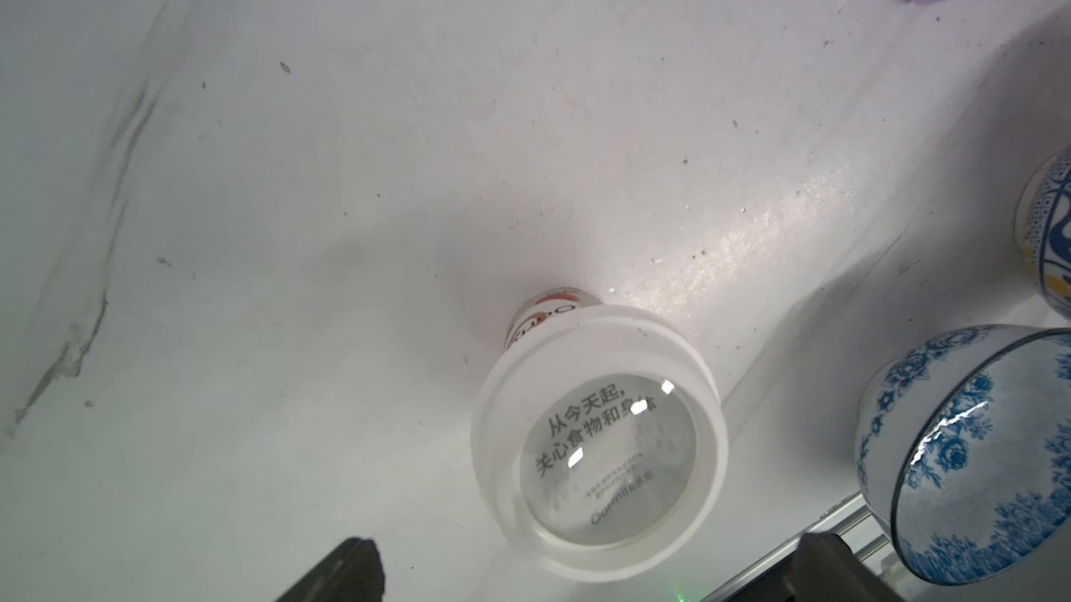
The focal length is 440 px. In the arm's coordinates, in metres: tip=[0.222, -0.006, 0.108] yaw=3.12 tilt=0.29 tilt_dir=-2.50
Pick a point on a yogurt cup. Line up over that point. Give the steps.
Yogurt cup: pixel (599, 443)
Going straight down, the gripper lands at: (553, 485)
Gap right in the image ≈ 0.013 m
Gap up in the image ≈ 0.010 m
Image right, in the arm's axes = (cos(yaw), sin(yaw)) = (cos(3.12), sin(3.12)) = (-1.000, 0.022)
Image up, in the arm's axes = (-sin(yaw), cos(yaw)) = (-0.022, -1.000)
Move = gap right × image right + gap up × image up = 0.013 × (-1.000, 0.022) + 0.010 × (-0.022, -1.000) = (-0.013, -0.010) m
New position = tip + move = (0.222, -0.006) + (-0.013, -0.010) = (0.209, -0.016) m
Distance to move = √((-0.013)² + (-0.010)²) = 0.016 m
Already lined up (within 0.02 m)? 0.016 < 0.02, so yes
